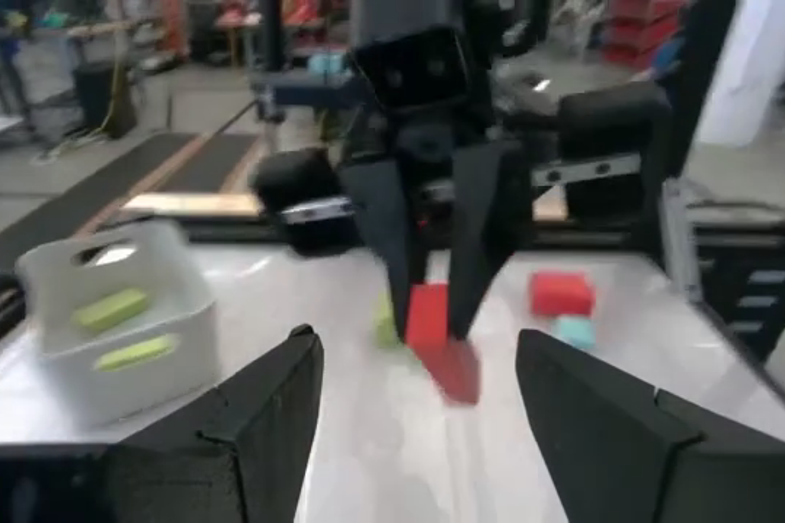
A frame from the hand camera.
- Need the farther of the yellow-green block at (150, 349) and the red block at (560, 289) from the camera. Reply in plain English.
- Measured from the camera, the farther of the yellow-green block at (150, 349) and the red block at (560, 289) is the red block.
- Does the width of the red block at (560, 289) exceed 100 millimetres? Answer yes or no.
- No
- What is the direct line distance between the red block at (560, 289) and the yellow-green block at (150, 349)? A rough figure will do. Reply in plain English.
- The vector from the red block at (560, 289) to the yellow-green block at (150, 349) has a length of 391 millimetres.
